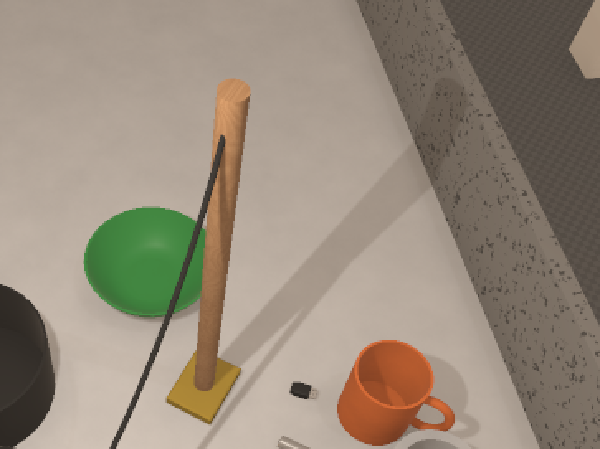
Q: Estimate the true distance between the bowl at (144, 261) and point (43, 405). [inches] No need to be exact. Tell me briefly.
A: It's about 9in.
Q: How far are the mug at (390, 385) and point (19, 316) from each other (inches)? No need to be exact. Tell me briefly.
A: About 17in apart.
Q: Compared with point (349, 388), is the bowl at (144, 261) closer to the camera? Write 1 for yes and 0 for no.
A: 0
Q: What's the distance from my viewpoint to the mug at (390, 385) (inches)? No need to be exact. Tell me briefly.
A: 36in.
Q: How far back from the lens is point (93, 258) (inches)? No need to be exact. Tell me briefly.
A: Estimated at 37in.
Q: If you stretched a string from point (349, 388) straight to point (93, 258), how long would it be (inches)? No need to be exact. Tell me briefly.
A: Somewhere around 13in.
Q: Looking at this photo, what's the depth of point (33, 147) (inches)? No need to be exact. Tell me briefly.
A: Point (33, 147) sits about 42in away.
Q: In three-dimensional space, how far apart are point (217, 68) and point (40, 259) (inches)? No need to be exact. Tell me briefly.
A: It's about 16in.
